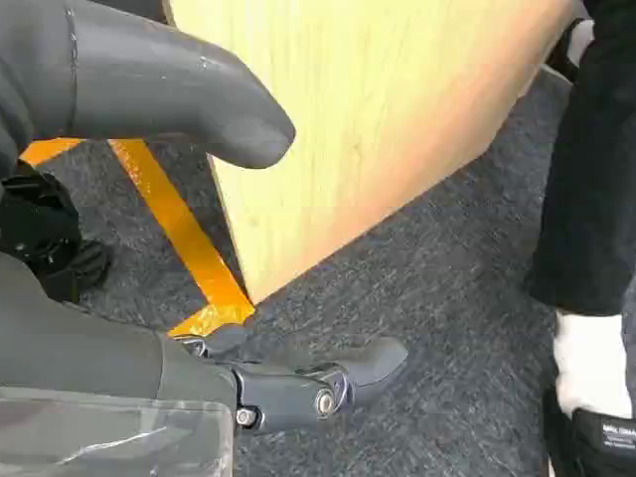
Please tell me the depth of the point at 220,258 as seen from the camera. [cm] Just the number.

76.4

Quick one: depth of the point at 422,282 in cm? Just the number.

76.9

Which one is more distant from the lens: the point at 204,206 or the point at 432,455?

point at 204,206

